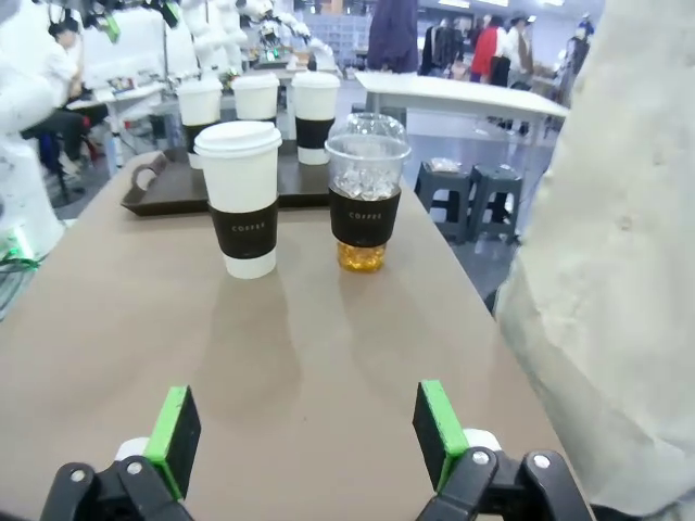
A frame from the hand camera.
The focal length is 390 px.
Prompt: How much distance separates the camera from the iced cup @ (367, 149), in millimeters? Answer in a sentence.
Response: Measured from the camera, the iced cup @ (367, 149) is 379mm away.

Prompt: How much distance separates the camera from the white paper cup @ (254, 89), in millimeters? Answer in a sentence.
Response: Measured from the camera, the white paper cup @ (254, 89) is 633mm away.

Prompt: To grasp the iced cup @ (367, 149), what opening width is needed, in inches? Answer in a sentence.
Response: A gripper closing on the iced cup @ (367, 149) needs an opening of about 3.0in.

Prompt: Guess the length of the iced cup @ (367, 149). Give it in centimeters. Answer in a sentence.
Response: In the real world, the longest dimension of the iced cup @ (367, 149) is about 18.0cm.

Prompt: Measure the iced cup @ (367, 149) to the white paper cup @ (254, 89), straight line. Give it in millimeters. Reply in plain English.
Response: Straight-line distance, the iced cup @ (367, 149) to the white paper cup @ (254, 89): 371mm.

